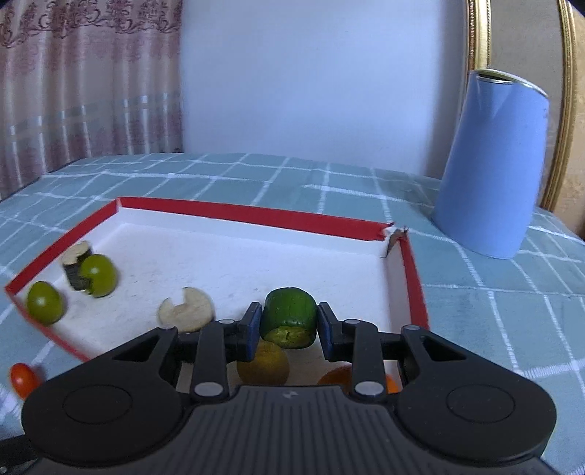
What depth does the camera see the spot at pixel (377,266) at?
approximately 24.4 centimetres

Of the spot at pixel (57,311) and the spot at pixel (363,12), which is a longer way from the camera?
the spot at pixel (363,12)

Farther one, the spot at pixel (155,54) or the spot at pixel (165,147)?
the spot at pixel (165,147)

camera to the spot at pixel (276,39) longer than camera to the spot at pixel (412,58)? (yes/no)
yes

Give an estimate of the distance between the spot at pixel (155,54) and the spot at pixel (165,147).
approximately 49.5 centimetres

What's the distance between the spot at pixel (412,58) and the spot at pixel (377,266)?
approximately 84.4 centimetres

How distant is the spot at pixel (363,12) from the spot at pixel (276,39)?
approximately 34.8 centimetres

